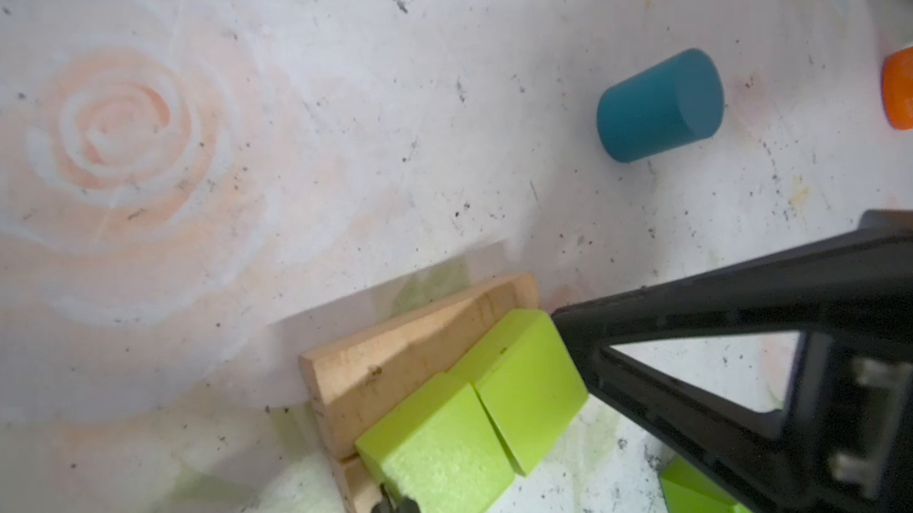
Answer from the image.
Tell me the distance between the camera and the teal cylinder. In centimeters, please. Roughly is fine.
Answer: 15
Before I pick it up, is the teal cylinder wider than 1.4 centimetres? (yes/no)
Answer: Yes
